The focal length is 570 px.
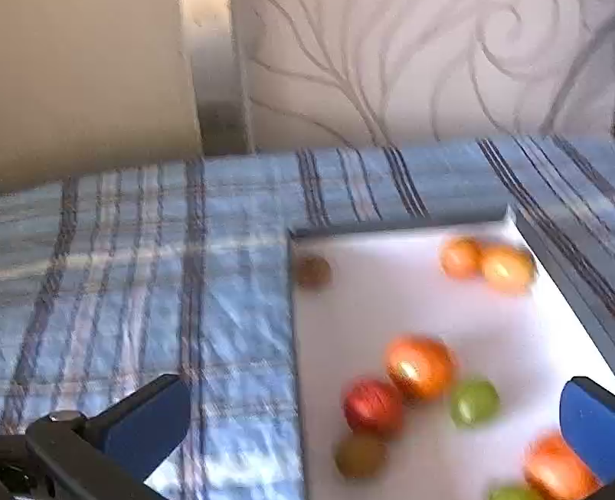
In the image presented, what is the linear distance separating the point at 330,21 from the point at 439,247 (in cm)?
34.0

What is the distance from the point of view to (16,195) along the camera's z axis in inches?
20.87

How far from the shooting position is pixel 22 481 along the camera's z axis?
8.5 cm

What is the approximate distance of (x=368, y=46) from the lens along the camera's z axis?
2.110 feet

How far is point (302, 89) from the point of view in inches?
26.30

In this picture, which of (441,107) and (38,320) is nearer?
(38,320)

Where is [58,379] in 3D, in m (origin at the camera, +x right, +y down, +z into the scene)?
(-0.171, 0.087, 0.357)

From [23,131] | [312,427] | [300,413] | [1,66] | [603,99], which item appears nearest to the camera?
[300,413]

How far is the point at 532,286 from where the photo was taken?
0.382 meters

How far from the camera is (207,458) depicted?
0.299 meters

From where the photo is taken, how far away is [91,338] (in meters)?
0.390

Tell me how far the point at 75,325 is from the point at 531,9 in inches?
23.92

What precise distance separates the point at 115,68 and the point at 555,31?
1.745ft

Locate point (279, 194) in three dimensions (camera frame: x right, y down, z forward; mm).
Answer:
(-26, -51, 522)

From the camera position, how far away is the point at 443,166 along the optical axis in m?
0.544

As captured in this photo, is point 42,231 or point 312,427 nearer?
point 312,427

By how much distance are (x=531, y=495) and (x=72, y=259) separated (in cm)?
40.3

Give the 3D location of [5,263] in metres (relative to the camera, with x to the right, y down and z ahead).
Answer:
(-0.281, 0.012, 0.479)

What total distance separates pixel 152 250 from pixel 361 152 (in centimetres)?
22.3

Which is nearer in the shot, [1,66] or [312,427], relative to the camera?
[312,427]

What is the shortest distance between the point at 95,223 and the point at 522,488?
0.425 meters

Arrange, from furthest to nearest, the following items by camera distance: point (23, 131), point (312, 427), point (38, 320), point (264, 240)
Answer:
point (23, 131), point (264, 240), point (38, 320), point (312, 427)

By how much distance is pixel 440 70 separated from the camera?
0.665 m
